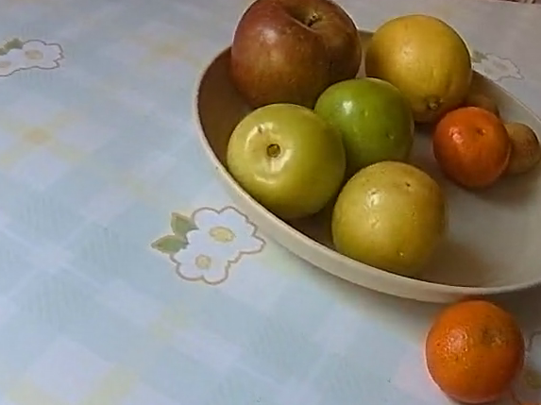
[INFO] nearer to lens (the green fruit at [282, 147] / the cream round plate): the green fruit
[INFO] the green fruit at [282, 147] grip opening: 4.7 centimetres
